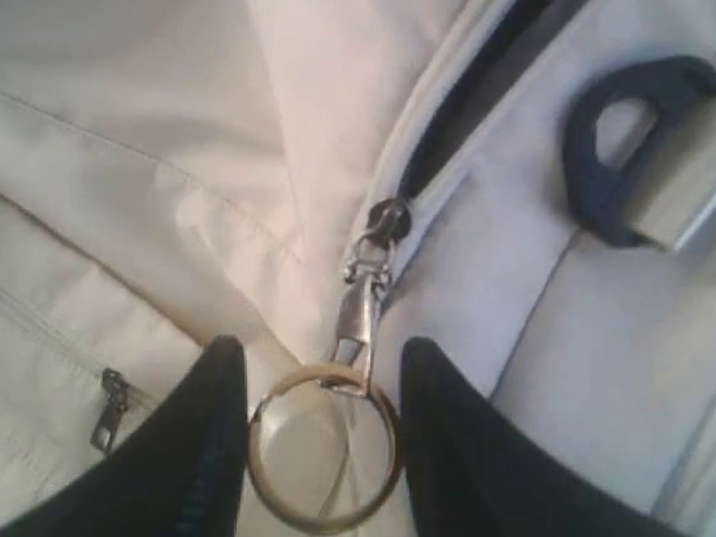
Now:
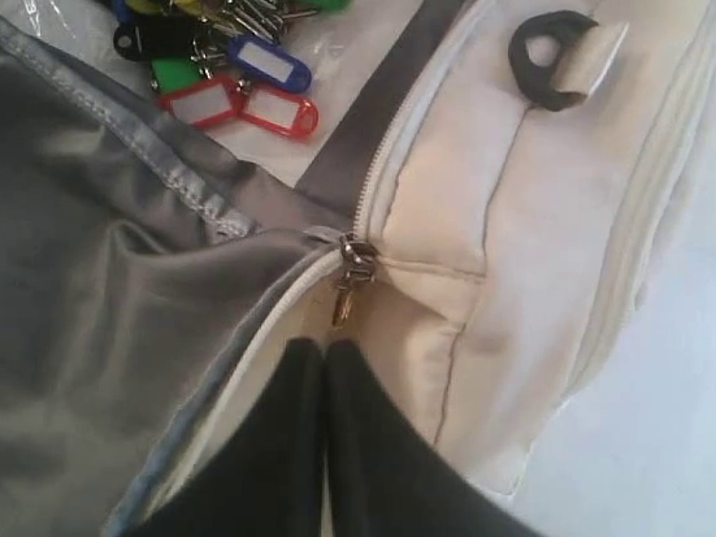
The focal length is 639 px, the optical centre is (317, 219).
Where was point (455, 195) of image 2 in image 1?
hidden
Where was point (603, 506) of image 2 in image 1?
out of view
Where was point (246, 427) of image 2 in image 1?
on the gripper
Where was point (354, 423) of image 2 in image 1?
on the gripper
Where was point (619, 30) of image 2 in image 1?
out of view
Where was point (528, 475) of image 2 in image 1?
out of view
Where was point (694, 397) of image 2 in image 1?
out of view
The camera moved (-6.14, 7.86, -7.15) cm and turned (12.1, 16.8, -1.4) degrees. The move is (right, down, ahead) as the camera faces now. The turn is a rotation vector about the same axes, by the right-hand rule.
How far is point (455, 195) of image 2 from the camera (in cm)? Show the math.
Match in image 1: hidden, so can't triangulate
Depth: about 19.7 cm
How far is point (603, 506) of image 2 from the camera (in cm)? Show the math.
Match in image 1: out of view, so can't triangulate
Depth: about 34.1 cm
